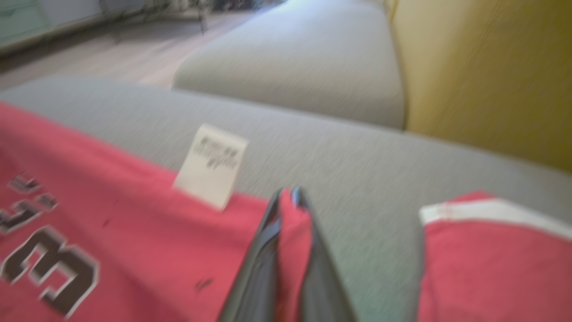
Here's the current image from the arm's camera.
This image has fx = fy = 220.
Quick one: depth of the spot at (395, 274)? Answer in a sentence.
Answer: It's about 14.6 centimetres away.
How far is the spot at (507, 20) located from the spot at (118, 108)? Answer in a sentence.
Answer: It's about 53.0 centimetres.
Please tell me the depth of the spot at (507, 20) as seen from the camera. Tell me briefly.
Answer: 26.2 centimetres, roughly.
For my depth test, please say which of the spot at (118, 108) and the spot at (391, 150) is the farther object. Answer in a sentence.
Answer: The spot at (118, 108) is deeper.
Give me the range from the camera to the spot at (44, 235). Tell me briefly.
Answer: About 15.5 centimetres.
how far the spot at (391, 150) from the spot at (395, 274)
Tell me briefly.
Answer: Best guess: 15.2 centimetres.
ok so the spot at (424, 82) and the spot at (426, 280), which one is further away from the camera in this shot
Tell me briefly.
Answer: The spot at (424, 82), by depth.
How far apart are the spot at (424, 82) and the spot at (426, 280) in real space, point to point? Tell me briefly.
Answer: Just about 42.1 centimetres.
